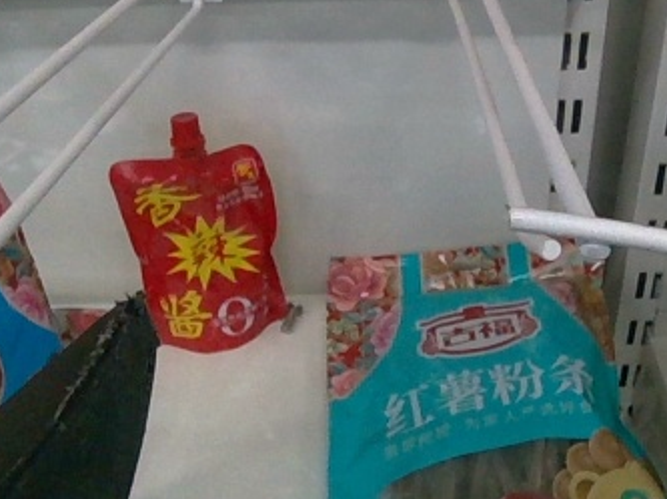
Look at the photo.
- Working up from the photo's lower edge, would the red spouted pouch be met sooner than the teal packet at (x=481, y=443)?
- no
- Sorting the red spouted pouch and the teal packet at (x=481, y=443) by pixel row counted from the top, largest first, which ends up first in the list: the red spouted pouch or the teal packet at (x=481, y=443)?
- the teal packet
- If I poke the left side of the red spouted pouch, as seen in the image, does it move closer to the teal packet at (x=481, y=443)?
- yes
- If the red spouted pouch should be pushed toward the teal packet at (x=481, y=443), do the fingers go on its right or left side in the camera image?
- left
